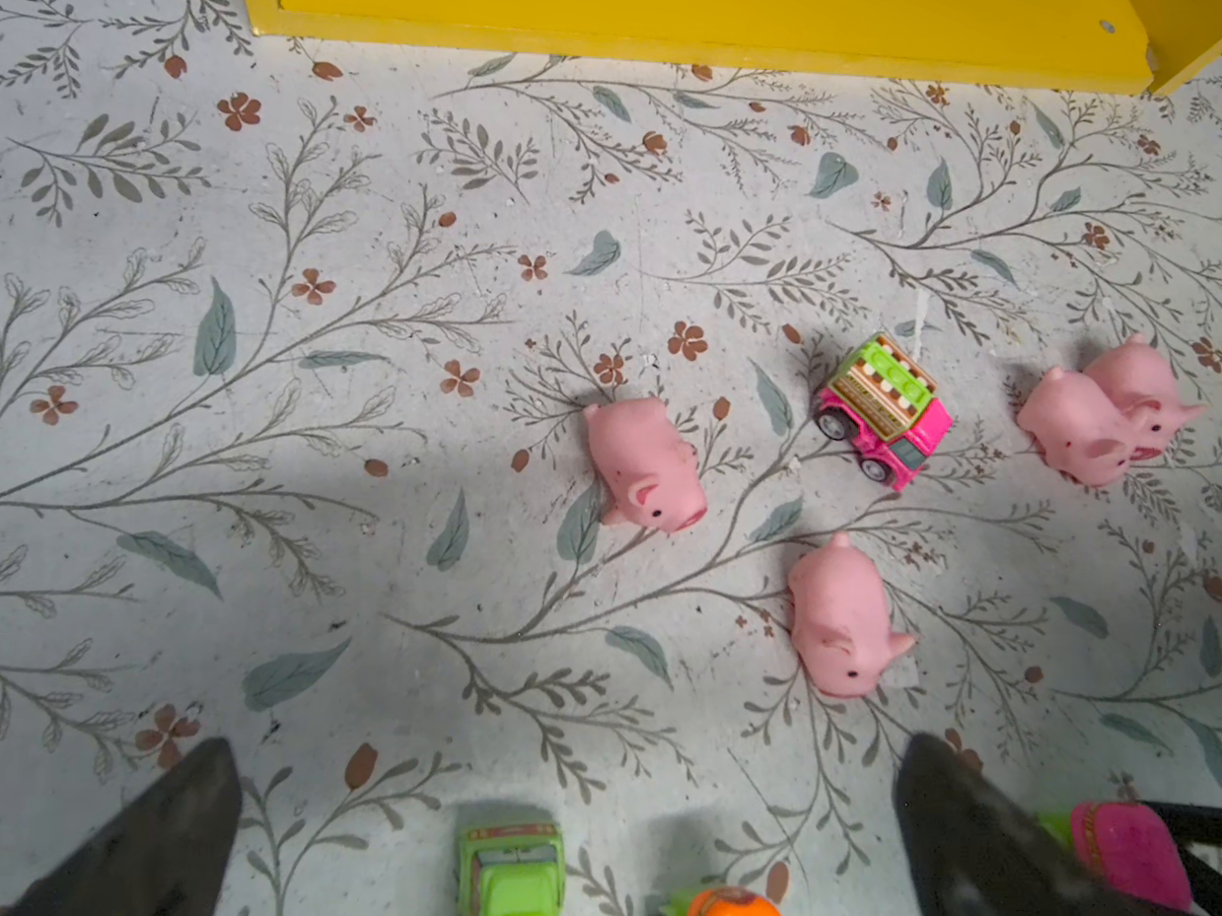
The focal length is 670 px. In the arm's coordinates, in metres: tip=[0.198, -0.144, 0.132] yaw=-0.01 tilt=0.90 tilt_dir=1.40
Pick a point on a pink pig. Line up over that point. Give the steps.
Pink pig: at (641, 455)
Spot straight below the gripper: (482, 744)
Offset right in the picture: about 0.045 m
Offset up in the picture: about 0.079 m
Picture right, in the arm's axes = (cos(yaw), sin(yaw)) = (cos(-0.01), sin(-0.01)) = (1.000, -0.010)
Picture up, in the arm's axes = (-sin(yaw), cos(yaw)) = (0.010, 1.000)
Move = offset right * picture right + offset up * picture up = 0.045 * (1.000, -0.010) + 0.079 * (0.010, 1.000) = (0.046, 0.079) m
Target = tip + move = (0.198, -0.144) + (0.046, 0.079) = (0.244, -0.065) m
Length of the move = sqrt(0.046^2 + 0.079^2) = 0.091 m
Already lined up (within 0.02 m)? 0.091 >= 0.02, so no
